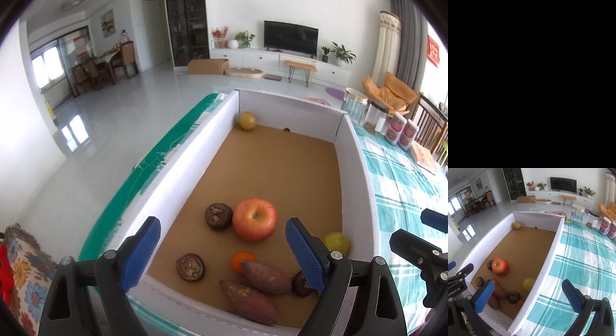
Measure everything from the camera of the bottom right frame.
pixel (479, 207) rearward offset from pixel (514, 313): 2898 mm
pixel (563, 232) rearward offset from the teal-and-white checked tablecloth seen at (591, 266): 149 mm
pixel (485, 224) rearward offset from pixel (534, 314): 1720 mm
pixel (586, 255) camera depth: 304 mm
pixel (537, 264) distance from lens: 301 mm
